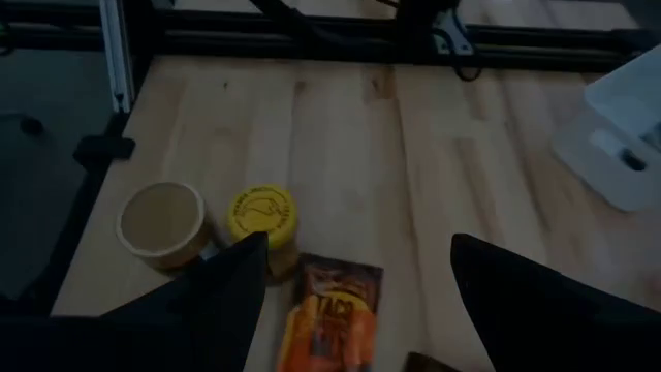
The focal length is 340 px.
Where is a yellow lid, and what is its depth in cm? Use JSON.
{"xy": [262, 208], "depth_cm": 23.4}
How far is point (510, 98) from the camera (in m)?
0.459
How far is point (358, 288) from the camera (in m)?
0.311
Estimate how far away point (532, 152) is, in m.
0.413
